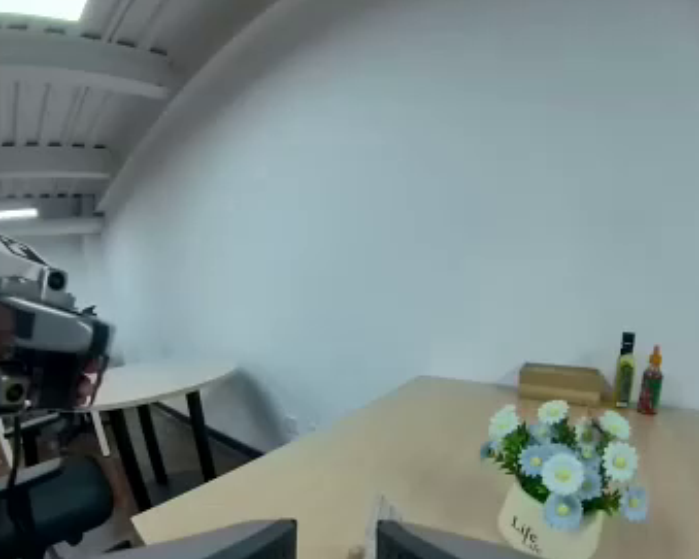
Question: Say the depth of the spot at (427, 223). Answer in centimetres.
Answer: About 113 centimetres.

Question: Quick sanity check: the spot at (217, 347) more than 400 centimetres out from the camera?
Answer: No.

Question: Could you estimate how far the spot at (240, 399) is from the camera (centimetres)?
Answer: Roughly 196 centimetres.

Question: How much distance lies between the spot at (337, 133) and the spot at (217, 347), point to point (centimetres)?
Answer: Around 160 centimetres, point to point.

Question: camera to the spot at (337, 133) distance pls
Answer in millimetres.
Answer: I'd estimate 1386 millimetres.

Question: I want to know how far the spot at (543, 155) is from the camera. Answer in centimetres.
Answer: I'd say 87 centimetres.

